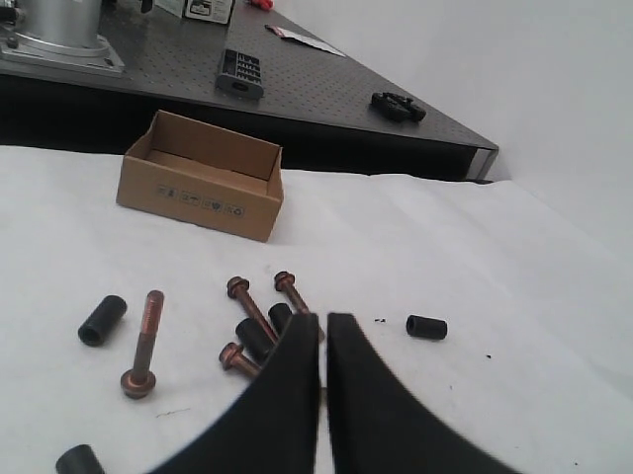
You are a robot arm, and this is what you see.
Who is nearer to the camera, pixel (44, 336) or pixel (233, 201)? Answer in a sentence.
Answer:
The nearer one is pixel (44, 336).
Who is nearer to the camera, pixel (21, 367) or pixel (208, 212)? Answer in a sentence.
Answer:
The nearer one is pixel (21, 367).
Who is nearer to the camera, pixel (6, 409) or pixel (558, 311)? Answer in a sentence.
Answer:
The nearer one is pixel (6, 409).
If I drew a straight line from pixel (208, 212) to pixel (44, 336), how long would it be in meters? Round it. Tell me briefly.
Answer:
Looks like 0.19 m.
